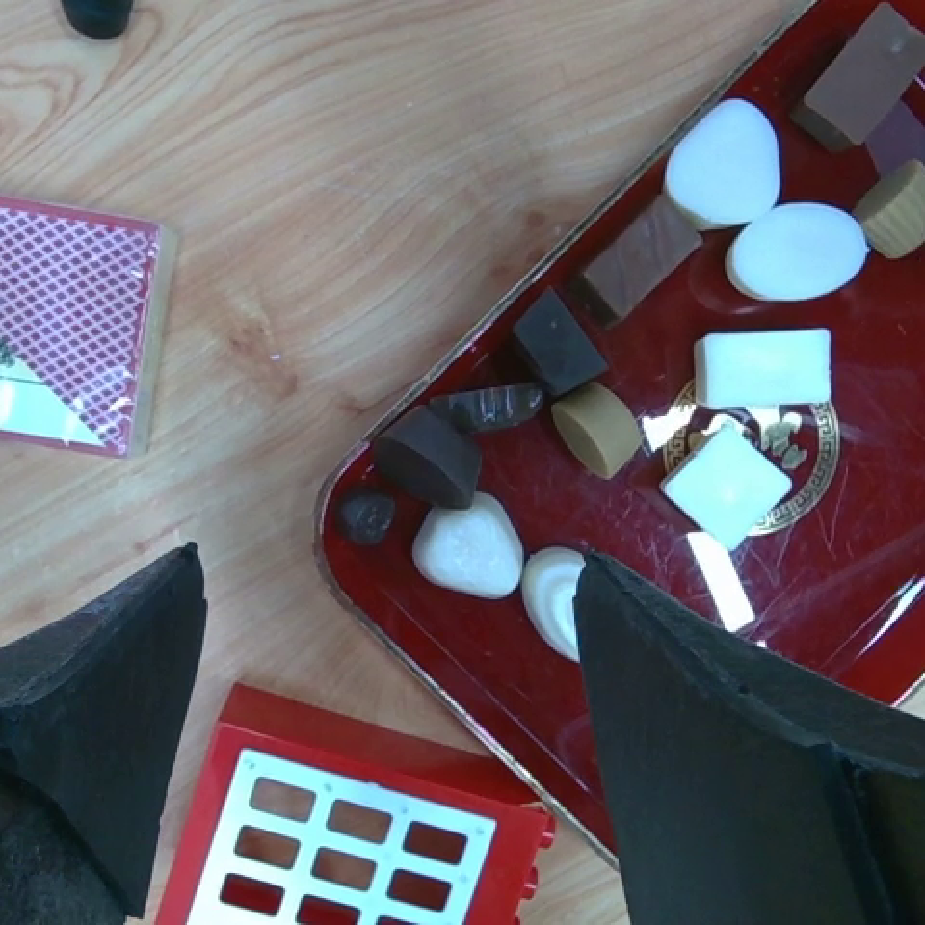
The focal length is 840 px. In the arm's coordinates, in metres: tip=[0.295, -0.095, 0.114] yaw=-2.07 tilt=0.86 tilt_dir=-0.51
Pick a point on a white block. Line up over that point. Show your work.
White block: pixel (725, 486)
Spot straight below the gripper: (383, 520)
Error right in the image ≈ 0.097 m
Error up in the image ≈ 0.012 m
Image right, in the arm's axes = (cos(yaw), sin(yaw)) = (cos(-2.07), sin(-2.07)) = (-0.479, -0.878)
Image up, in the arm's axes = (-sin(yaw), cos(yaw)) = (0.878, -0.479)
Move = error right × image right + error up × image up = 0.097 × (-0.479, -0.878) + 0.012 × (0.878, -0.479) = (-0.036, -0.091) m
New position = tip + move = (0.295, -0.095) + (-0.036, -0.091) = (0.259, -0.186) m
Distance to move = √((-0.036)² + (-0.091)²) = 0.098 m
Already lined up (within 0.02 m)? 0.098 ≥ 0.02, so no
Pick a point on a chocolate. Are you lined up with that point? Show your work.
Chocolate: pixel (854, 95)
Spot straight below the gripper: (383, 520)
Error right in the image ≈ 0.130 m
Error up in the image ≈ 0.122 m
Image right, in the arm's axes = (cos(yaw), sin(yaw)) = (cos(-2.07), sin(-2.07)) = (-0.479, -0.878)
Image up, in the arm's axes = (-sin(yaw), cos(yaw)) = (0.878, -0.479)
Move = error right × image right + error up × image up = 0.130 × (-0.479, -0.878) + 0.122 × (0.878, -0.479) = (0.045, -0.173) m
New position = tip + move = (0.295, -0.095) + (0.045, -0.173) = (0.340, -0.268) m
Distance to move = √(0.045² + (-0.173)²) = 0.179 m
Lined up (within 0.02 m)? 0.179 ≥ 0.02, so no
